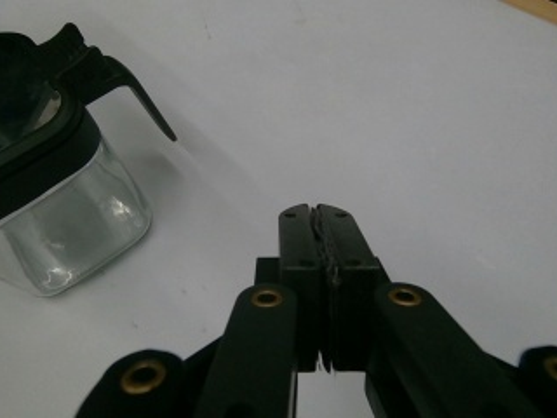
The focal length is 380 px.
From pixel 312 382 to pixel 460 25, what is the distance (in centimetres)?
26.9

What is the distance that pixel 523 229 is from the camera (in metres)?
0.193

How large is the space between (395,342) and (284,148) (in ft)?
0.579

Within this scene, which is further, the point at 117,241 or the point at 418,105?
the point at 418,105

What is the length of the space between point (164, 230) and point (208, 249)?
2.8 centimetres

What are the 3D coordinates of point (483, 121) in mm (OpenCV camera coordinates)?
(125, -54, 230)

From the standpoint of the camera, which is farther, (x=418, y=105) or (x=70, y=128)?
(x=418, y=105)

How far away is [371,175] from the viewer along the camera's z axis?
0.214 metres

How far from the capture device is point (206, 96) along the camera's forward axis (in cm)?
25.3

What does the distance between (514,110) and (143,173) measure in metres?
0.230

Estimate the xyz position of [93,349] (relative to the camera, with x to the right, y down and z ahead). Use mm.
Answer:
(-86, 65, 174)

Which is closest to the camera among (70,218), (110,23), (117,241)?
(70,218)

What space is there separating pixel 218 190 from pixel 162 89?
9.5 centimetres

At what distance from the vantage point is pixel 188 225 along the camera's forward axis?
0.204 meters

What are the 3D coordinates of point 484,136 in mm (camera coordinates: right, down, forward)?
(123, -43, 224)

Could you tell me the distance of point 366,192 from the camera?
20.9 cm

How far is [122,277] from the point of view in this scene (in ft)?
0.626

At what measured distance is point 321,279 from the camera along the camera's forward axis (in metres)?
0.079

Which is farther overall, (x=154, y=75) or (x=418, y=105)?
(x=154, y=75)

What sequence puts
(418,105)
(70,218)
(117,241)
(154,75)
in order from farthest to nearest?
(154,75) > (418,105) > (117,241) > (70,218)

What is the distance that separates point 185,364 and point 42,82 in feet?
0.417

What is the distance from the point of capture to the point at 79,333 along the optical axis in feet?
0.584

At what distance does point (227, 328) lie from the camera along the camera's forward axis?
6.2 cm
